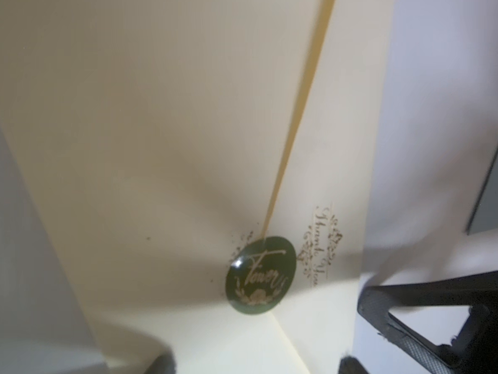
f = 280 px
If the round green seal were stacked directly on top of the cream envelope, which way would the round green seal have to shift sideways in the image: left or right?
Left
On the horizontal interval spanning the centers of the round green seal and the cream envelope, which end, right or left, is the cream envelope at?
Left
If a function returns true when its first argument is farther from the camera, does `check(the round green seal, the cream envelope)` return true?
Yes
